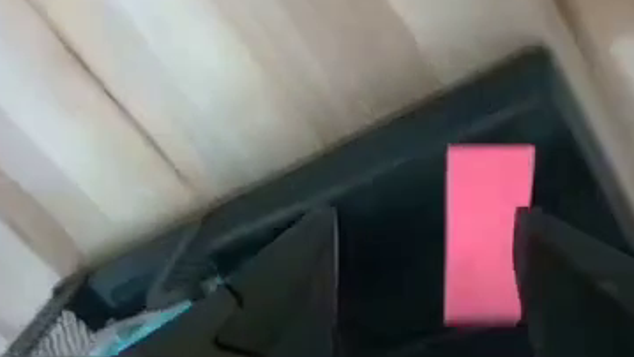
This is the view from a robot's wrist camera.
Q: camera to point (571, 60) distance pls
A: Point (571, 60) lies at roughly 14.5cm from the camera.
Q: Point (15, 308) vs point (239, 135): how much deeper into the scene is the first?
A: Seen from the camera, point (15, 308) lies further off than point (239, 135) by about 8.1cm.
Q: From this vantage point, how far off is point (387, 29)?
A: The picture puts point (387, 29) at a depth of 15.4cm.
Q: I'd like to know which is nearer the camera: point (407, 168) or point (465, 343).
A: Looking at point (407, 168) and point (465, 343), the camera sits closer to point (407, 168).
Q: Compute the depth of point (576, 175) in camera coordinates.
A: The camera sees point (576, 175) at a depth of 13.1cm.
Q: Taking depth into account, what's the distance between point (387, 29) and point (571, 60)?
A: The segment joining point (387, 29) and point (571, 60) has a length of 5.0cm.
